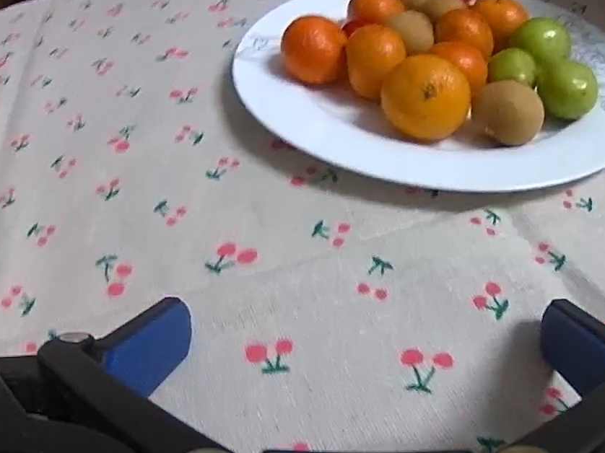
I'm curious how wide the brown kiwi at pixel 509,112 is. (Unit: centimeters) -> The width of the brown kiwi at pixel 509,112 is 3 centimeters.
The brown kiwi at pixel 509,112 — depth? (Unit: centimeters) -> The brown kiwi at pixel 509,112 lies at roughly 20 centimeters from the camera.
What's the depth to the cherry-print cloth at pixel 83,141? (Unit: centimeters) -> From where the picture was taken, the cherry-print cloth at pixel 83,141 is about 23 centimeters away.
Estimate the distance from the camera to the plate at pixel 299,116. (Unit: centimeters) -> The depth of the plate at pixel 299,116 is 22 centimeters.
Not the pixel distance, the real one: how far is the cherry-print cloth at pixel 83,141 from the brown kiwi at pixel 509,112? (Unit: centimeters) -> Measured point to point, the cherry-print cloth at pixel 83,141 and the brown kiwi at pixel 509,112 are 19 centimeters apart.
